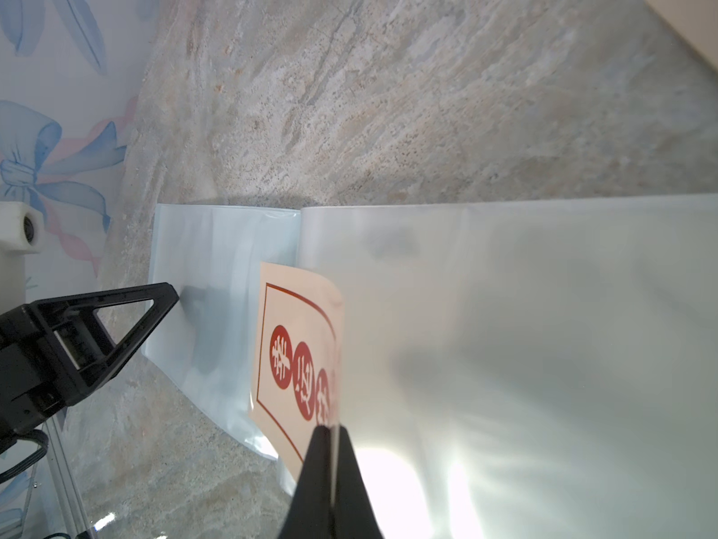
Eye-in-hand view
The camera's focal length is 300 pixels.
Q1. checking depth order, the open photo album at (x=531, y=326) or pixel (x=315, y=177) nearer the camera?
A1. open photo album at (x=531, y=326)

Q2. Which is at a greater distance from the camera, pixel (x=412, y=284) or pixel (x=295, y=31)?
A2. pixel (x=295, y=31)

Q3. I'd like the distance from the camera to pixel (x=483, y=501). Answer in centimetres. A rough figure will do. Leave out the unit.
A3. 14

